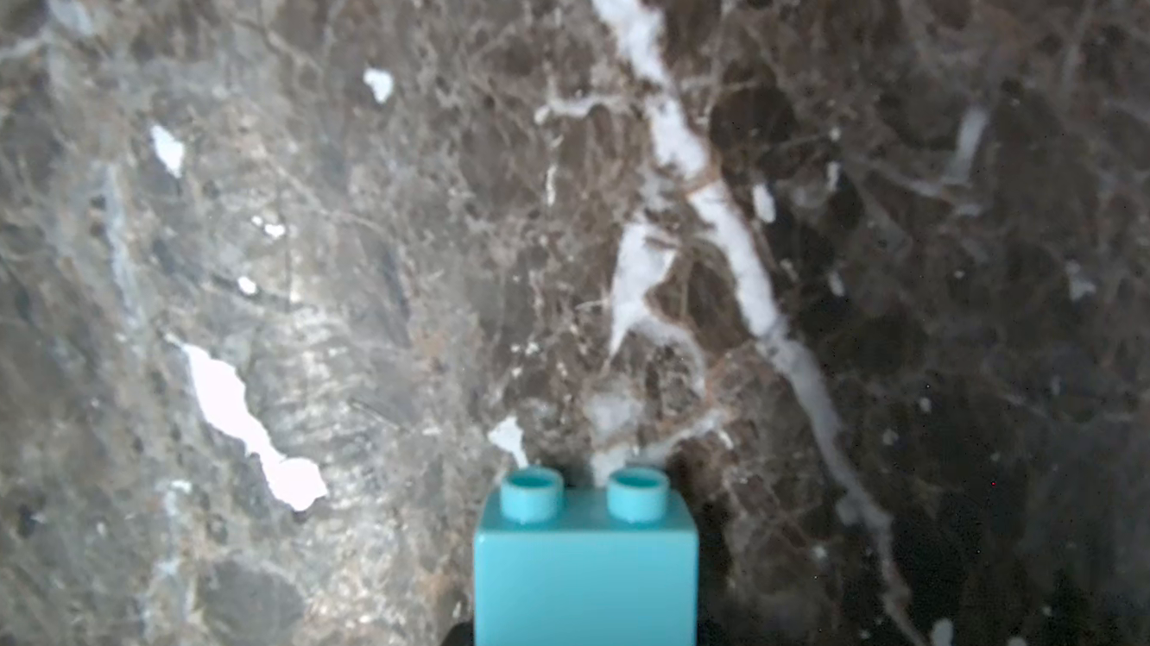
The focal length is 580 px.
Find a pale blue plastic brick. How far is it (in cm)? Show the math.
Pixel: (585, 558)
Opposite edges: (475, 633), (695, 633)
Size in pixels = 695 - 475 = 220 px
Physical size: about 3.1 cm
Distance from the camera = focal length * physical size / size in pixels = 580 * 3.1 / 220 = 8.2 cm
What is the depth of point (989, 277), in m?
0.094
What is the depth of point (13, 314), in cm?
9.2
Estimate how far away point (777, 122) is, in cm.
9.1
